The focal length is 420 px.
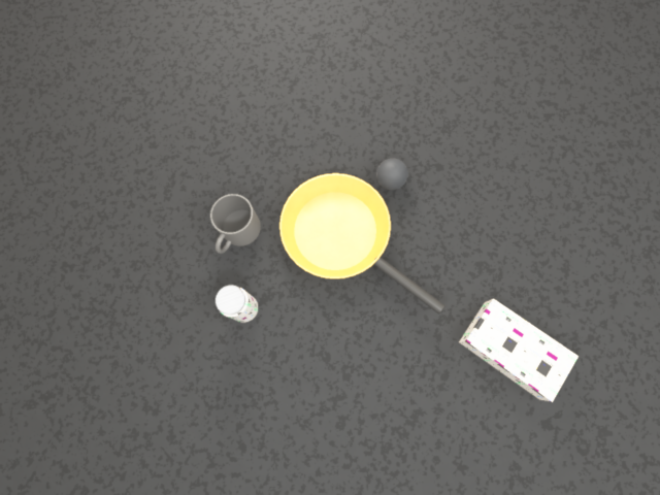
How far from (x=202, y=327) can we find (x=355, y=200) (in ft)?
1.443

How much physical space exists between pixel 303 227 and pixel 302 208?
0.148ft

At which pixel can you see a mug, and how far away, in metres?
(234, 220), 0.960 metres

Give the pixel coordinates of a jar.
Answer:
(236,303)

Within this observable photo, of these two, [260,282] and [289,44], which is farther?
[289,44]

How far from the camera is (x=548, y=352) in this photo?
2.682 feet

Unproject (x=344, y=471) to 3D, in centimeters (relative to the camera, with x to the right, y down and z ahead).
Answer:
(2.9, 43.8, 81.7)

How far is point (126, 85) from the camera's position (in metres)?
1.070

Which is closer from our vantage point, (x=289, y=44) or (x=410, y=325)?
(x=410, y=325)

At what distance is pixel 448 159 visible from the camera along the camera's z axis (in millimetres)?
994

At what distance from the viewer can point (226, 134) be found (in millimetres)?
1025

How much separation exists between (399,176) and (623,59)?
2.253 feet

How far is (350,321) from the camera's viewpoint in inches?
35.27

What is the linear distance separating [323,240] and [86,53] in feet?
2.673

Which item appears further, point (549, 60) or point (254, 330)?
point (549, 60)

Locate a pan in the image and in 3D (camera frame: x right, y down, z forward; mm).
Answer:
(341,231), at (27, -36, 947)

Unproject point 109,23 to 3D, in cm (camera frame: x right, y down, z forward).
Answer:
(-59.2, -60.3, 112.5)

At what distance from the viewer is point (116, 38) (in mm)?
1111

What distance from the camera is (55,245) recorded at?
957mm

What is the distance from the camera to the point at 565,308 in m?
0.893

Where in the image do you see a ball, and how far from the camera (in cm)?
[392, 173], 91.3 cm
